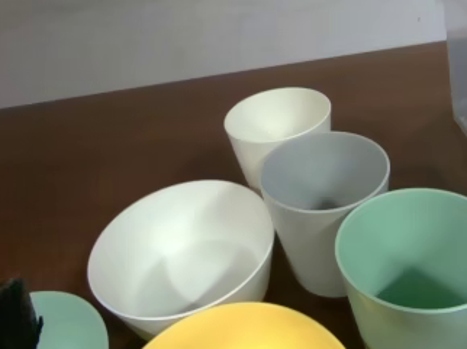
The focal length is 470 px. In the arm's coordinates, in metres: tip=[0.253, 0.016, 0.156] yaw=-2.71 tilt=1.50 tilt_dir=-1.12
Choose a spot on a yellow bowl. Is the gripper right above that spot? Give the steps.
Yellow bowl: at (245, 348)
Spot straight below the gripper: below the picture
Offset right in the picture: about -0.035 m
Offset up in the picture: about 0.089 m
Picture right, in the arm's axes = (cos(yaw), sin(yaw)) = (cos(-2.71), sin(-2.71)) = (-0.908, -0.418)
Picture up, in the arm's axes = (-sin(yaw), cos(yaw)) = (0.418, -0.908)
Move = offset right * picture right + offset up * picture up = -0.035 * (-0.908, -0.418) + 0.089 * (0.418, -0.908) = (0.069, -0.066) m
Goal = tip + move = (0.253, 0.016) + (0.069, -0.066) = (0.322, -0.050) m
Distance to move = sqrt(0.069^2 + (-0.066)^2) = 0.095 m
Lined up (within 0.02 m)? 0.095 >= 0.02, so no
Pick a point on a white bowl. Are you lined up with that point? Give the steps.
White bowl: at (184, 246)
Spot straight below the gripper: below the picture
Offset right in the picture: about -0.092 m
Offset up in the picture: about 0.198 m
Picture right, in the arm's axes = (cos(yaw), sin(yaw)) = (cos(-2.71), sin(-2.71)) = (-0.908, -0.418)
Picture up, in the arm's axes = (-sin(yaw), cos(yaw)) = (0.418, -0.908)
Move = offset right * picture right + offset up * picture up = -0.092 * (-0.908, -0.418) + 0.198 * (0.418, -0.908) = (0.166, -0.141) m
Goal = tip + move = (0.253, 0.016) + (0.166, -0.141) = (0.419, -0.125) m
Distance to move = sqrt(0.166^2 + (-0.141)^2) = 0.218 m
Lined up (within 0.02 m)? 0.218 >= 0.02, so no
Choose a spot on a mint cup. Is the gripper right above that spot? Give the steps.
Mint cup: at (424, 242)
Spot straight below the gripper: below the picture
Offset right in the picture: about 0.066 m
Offset up in the picture: about 0.125 m
Picture right, in the arm's axes = (cos(yaw), sin(yaw)) = (cos(-2.71), sin(-2.71)) = (-0.908, -0.418)
Picture up, in the arm's axes = (-sin(yaw), cos(yaw)) = (0.418, -0.908)
Move = offset right * picture right + offset up * picture up = 0.066 * (-0.908, -0.418) + 0.125 * (0.418, -0.908) = (-0.008, -0.141) m
Goal = tip + move = (0.253, 0.016) + (-0.008, -0.141) = (0.245, -0.125) m
Distance to move = sqrt((-0.008)^2 + (-0.141)^2) = 0.141 m
Lined up (within 0.02 m)? 0.141 >= 0.02, so no
